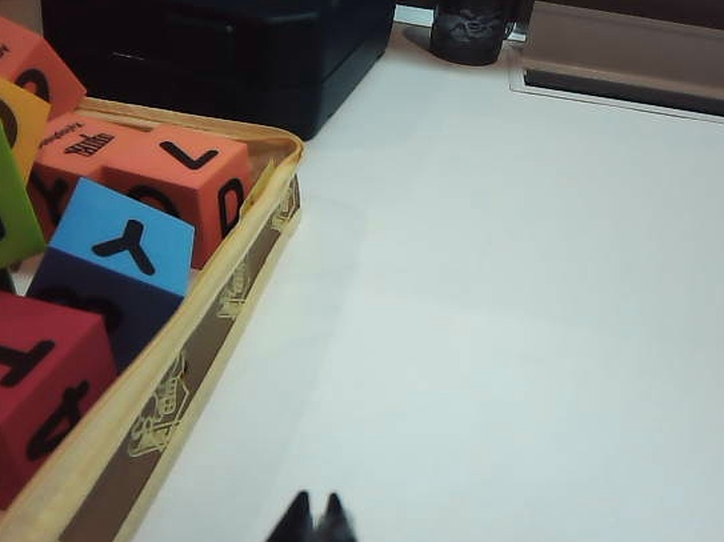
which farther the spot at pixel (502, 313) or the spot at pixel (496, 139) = spot at pixel (496, 139)
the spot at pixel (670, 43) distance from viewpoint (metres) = 0.617
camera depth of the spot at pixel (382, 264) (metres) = 0.340
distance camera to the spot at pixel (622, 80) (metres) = 0.625
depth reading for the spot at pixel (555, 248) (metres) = 0.368
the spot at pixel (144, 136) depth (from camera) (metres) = 0.320
